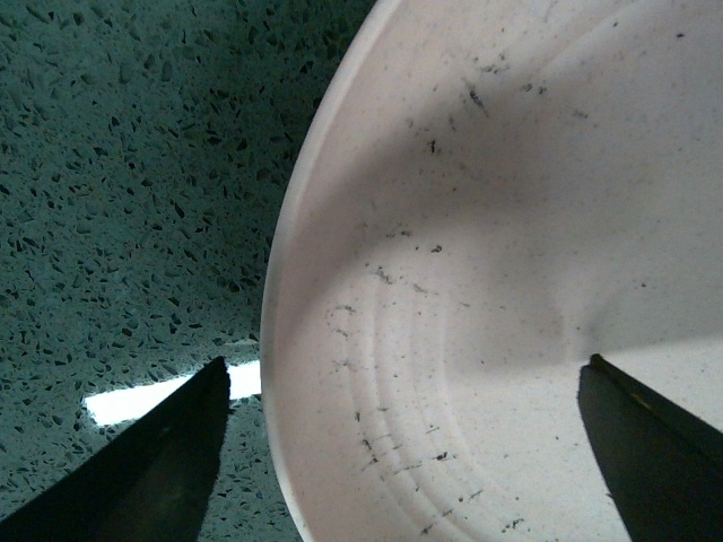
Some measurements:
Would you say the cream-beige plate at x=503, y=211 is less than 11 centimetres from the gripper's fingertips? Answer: yes
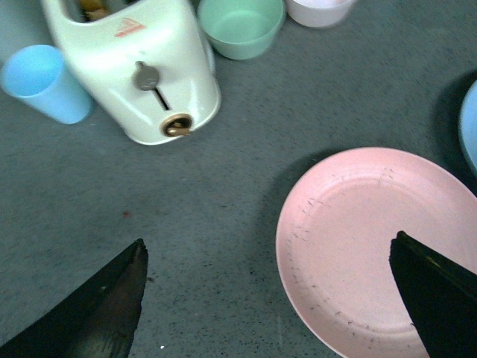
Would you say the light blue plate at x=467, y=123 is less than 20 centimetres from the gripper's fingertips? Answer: no
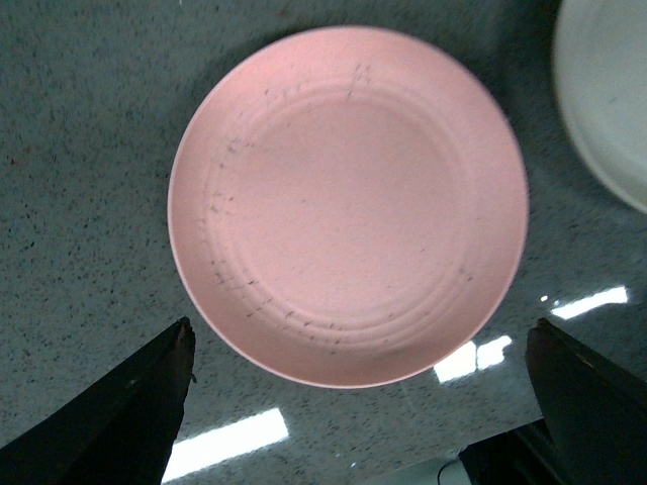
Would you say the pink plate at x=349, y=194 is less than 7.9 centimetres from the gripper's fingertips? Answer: no
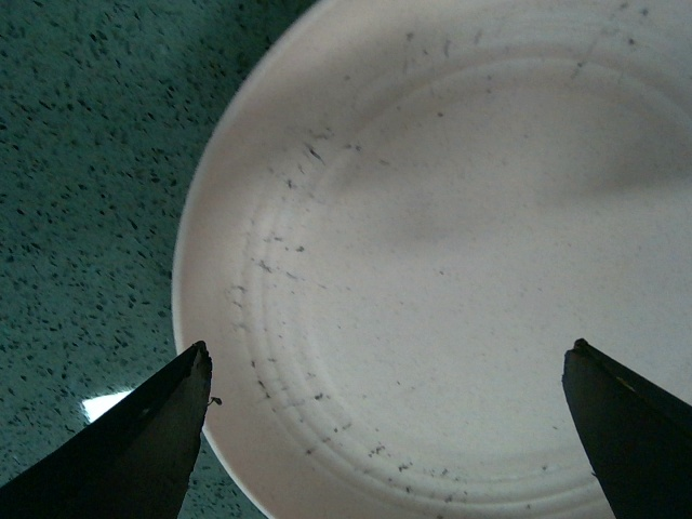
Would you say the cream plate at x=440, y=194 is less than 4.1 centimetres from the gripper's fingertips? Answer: no
